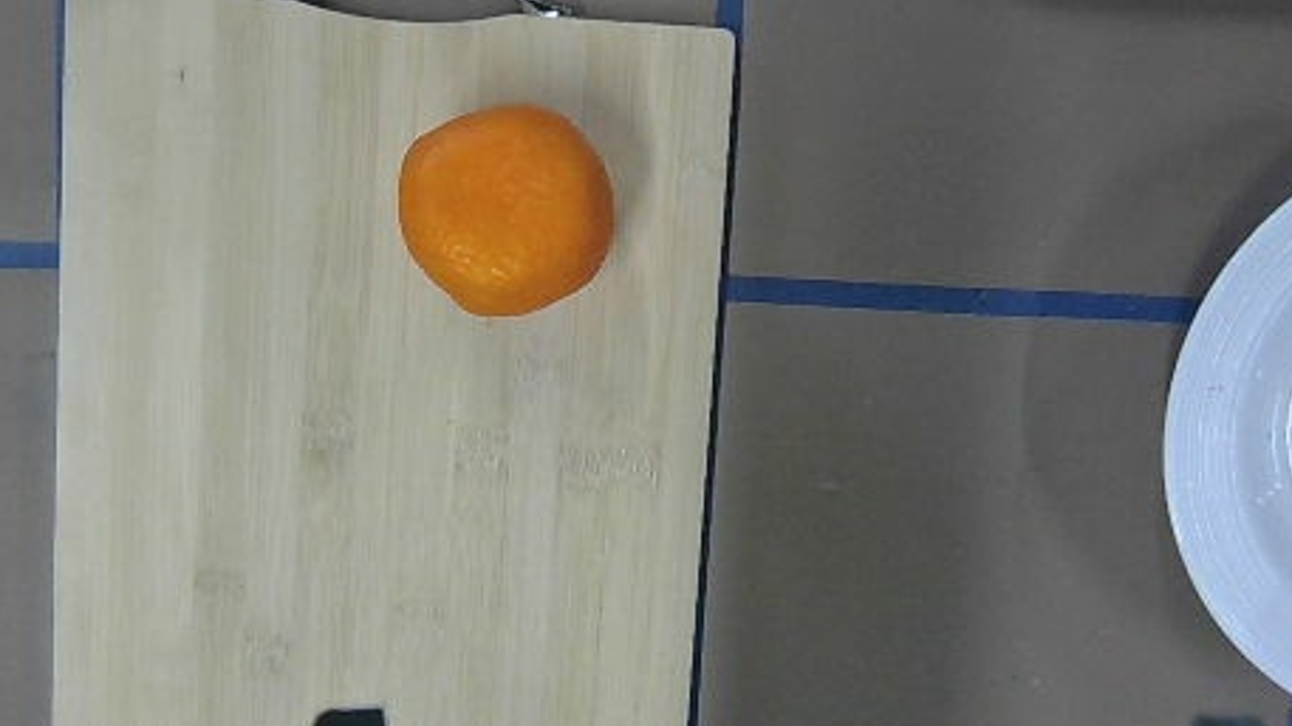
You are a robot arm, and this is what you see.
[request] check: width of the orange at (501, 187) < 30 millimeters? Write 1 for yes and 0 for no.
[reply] 0
